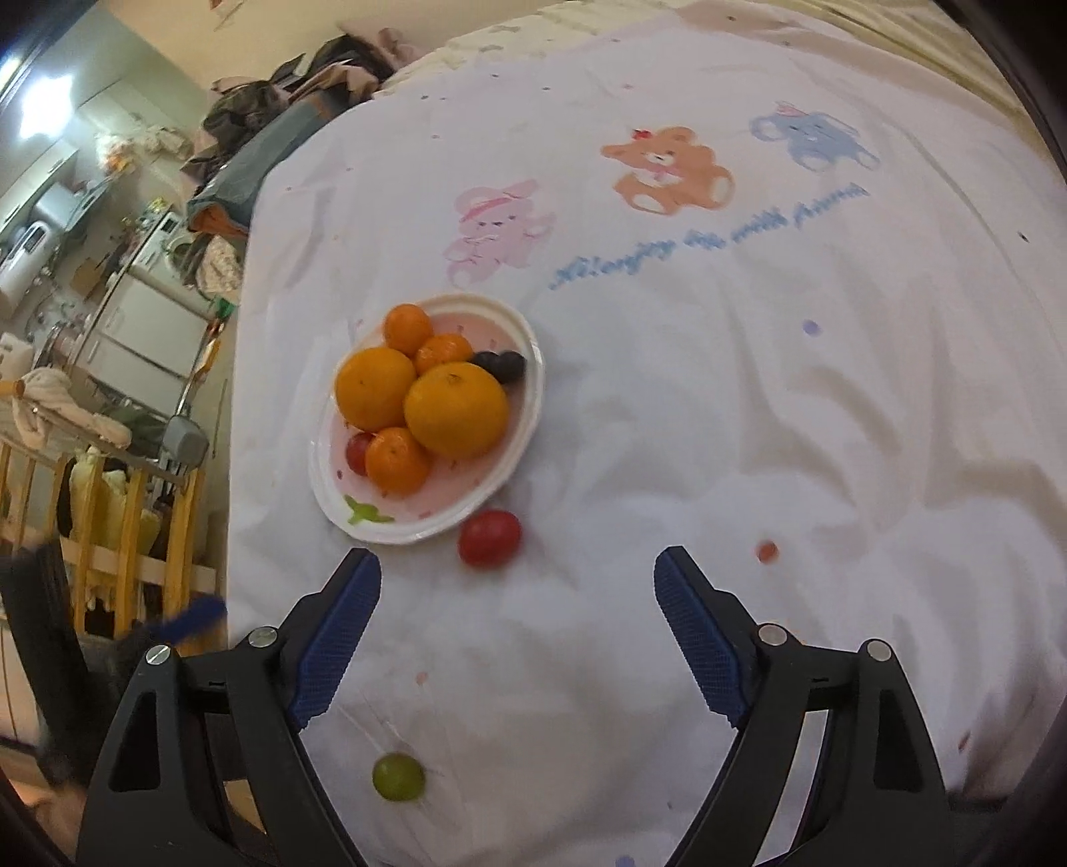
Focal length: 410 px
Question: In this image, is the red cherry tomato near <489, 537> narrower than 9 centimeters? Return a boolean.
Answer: True

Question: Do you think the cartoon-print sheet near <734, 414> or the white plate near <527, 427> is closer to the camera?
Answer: The cartoon-print sheet.

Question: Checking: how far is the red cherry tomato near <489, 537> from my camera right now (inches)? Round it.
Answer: Approximately 9 inches.

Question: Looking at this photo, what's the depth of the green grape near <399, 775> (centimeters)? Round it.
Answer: About 17 centimeters from the camera.

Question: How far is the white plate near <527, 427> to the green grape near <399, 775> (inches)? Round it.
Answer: It's about 9 inches.

